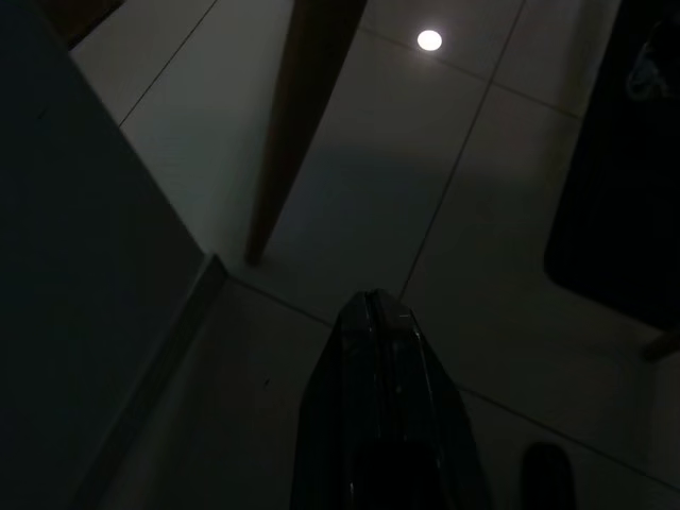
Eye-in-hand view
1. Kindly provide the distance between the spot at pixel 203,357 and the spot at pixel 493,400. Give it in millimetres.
Going straight from the spot at pixel 203,357 to the spot at pixel 493,400 covers 458 millimetres.
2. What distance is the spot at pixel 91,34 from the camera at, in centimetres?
The estimated depth of the spot at pixel 91,34 from the camera is 83.8 centimetres.
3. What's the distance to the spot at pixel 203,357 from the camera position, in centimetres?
In camera coordinates, the spot at pixel 203,357 has a depth of 65.1 centimetres.
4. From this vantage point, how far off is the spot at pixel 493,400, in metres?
From where the picture was taken, the spot at pixel 493,400 is about 0.665 metres away.
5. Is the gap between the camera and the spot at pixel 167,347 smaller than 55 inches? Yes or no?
yes
